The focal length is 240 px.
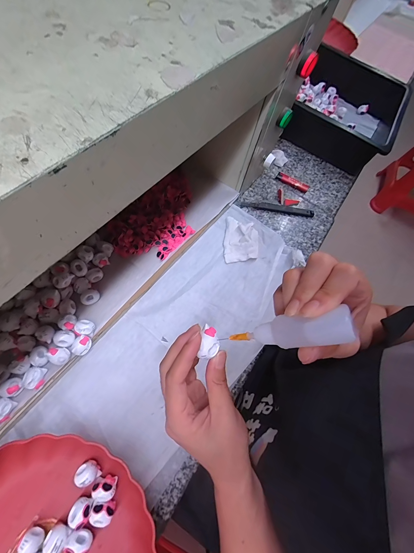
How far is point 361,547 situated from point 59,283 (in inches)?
15.38

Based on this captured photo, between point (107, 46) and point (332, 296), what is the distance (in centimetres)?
23.5

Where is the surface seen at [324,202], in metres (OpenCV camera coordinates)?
(0.269, -0.169, 0.559)

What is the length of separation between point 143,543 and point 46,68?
17.65 inches

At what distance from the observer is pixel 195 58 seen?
0.190 meters

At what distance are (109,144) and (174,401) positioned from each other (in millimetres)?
182

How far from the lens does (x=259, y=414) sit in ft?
1.057

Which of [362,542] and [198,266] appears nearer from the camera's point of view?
[362,542]

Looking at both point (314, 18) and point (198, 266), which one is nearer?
point (314, 18)

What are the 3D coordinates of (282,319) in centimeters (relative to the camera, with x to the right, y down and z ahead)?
(5.3, 3.0, 17.1)

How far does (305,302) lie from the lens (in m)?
0.166

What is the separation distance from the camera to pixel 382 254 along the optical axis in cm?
174.6

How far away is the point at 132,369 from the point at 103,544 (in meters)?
0.183

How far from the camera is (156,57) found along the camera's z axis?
0.182 meters

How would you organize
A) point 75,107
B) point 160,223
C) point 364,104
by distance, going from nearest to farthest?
point 75,107 < point 160,223 < point 364,104

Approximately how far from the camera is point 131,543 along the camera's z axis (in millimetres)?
276

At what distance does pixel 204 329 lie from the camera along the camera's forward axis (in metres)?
0.206

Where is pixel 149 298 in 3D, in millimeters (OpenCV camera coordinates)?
(-94, 35, 396)

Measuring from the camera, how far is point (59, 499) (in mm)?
286

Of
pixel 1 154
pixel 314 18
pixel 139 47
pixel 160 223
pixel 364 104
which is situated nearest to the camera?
pixel 1 154

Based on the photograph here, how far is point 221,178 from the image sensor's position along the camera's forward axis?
1.604 feet

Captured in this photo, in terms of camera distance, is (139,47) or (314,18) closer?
(139,47)

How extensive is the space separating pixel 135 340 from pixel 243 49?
0.358 metres
